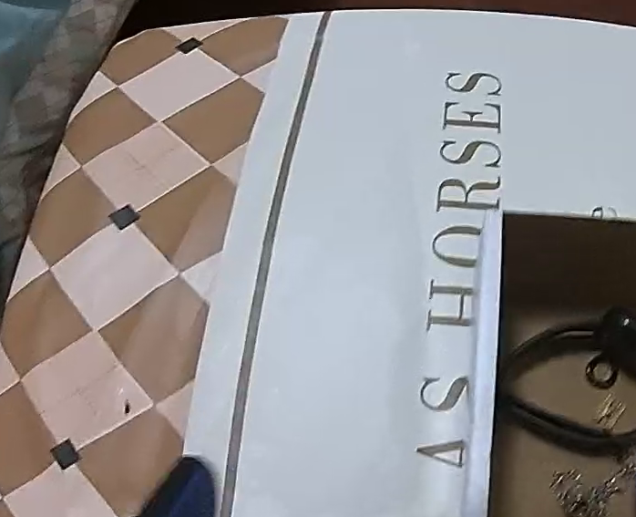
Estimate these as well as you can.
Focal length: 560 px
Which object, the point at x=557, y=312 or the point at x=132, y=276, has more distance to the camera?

point at x=132, y=276

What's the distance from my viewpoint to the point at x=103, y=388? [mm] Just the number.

242

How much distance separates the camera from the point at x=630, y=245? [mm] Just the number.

165

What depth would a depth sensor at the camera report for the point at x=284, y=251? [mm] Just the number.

253

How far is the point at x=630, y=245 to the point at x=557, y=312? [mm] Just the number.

55

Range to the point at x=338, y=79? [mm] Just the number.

292

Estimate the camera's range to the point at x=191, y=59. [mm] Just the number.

322

